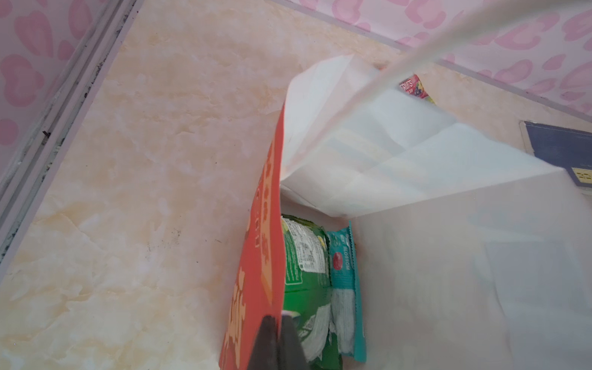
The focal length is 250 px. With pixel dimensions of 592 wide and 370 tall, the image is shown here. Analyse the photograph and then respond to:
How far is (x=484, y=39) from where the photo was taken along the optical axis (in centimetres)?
51.9

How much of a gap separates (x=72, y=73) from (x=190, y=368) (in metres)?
0.441

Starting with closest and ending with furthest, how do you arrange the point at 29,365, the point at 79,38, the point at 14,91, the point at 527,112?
the point at 29,365 → the point at 14,91 → the point at 79,38 → the point at 527,112

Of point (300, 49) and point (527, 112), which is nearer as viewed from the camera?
point (300, 49)

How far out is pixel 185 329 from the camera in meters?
0.297

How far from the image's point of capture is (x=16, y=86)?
1.022ft

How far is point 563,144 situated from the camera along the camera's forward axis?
0.544 metres

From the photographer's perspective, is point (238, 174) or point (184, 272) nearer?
point (184, 272)

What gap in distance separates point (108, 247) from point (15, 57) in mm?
264

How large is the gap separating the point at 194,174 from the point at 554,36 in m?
0.671

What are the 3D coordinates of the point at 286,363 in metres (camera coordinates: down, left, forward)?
(0.046, 0.003, 0.069)

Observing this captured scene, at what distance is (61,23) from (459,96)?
2.295 ft

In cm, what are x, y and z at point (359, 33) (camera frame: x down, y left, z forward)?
(-27.9, -12.2, 50.9)

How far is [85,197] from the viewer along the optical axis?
304 mm

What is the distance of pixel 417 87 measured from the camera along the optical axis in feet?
1.500

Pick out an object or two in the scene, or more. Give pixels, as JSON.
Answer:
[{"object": "teal packet", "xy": [343, 273]}, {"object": "green packet", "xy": [305, 269]}]

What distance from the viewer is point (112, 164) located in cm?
32.4

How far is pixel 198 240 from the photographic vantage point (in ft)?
1.073
